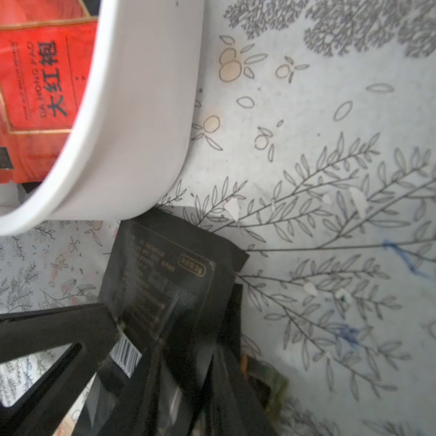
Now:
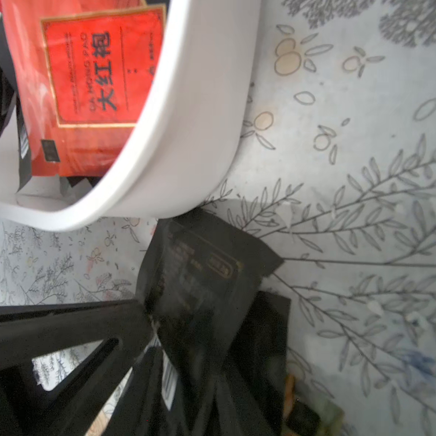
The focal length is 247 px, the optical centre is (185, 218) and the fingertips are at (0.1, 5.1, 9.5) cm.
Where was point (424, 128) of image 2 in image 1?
[342, 127]
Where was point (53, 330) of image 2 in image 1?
[6, 338]
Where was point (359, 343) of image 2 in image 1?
[299, 322]
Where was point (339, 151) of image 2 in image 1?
[276, 150]
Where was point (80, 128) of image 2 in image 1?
[32, 135]
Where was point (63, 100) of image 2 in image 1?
[13, 107]
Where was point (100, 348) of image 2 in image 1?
[65, 355]
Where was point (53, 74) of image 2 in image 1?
[1, 82]
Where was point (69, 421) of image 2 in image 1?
[26, 434]
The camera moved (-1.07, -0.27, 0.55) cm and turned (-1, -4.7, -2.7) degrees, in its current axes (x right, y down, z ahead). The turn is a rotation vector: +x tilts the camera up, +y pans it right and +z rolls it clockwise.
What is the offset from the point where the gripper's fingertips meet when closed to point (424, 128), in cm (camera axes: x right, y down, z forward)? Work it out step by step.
Match in image 1: (342, 127)
Lens distortion: small
Corrected for the turn = (342, 127) rotated by (1, 4.7, 2.7) degrees = (378, 125)
Disparity in x = 378 - 424 = -46 px
Pixels from centre = 378 - 185 = 193 px
Depth = (focal length · move right - pixels from centre · move ahead) / disparity = (247 · (-1.07) - 193 · 0.55) / (-46) = (-264.29 - 106.15) / (-46) = -370.44 / (-46) = 8.1 cm
Right of the camera = (x - centre x) · depth / focal length = (424 - 185) · 8.1 / 247 = 7.8 cm
Down from the camera = (y - centre y) · depth / focal length = (128 - 218) · 8.1 / 247 = -3.0 cm
From the fingertips = (right, down, depth) - fingertips = (7.8, -3.0, 8.1) - (0.1, 5.1, 9.5) = (7.7, -8.1, -1.4) cm
Between the fingers? no
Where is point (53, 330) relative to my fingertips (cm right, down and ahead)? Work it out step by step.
Match in image 1: (6, 338)
Lens distortion: small
Corrected for the turn = (6, 338) rotated by (1, 4.7, 2.7) degrees = (32, 319)
Disparity in x = 32 - 53 = -21 px
Pixels from centre = 32 - 185 = -153 px
Depth = (focal length · move right - pixels from centre · move ahead) / disparity = (247 · (-1.07) - (-153) · 0.55) / (-21) = (-264.29 - (-84.15)) / (-21) = -180.14 / (-21) = 8.6 cm
Right of the camera ≈ -4.6 cm
Down from the camera ≈ 3.6 cm
From the fingertips = (right, down, depth) - fingertips = (-4.6, 3.6, 8.6) - (0.1, 5.1, 9.5) = (-4.7, -1.5, -0.9) cm
Between the fingers? maybe
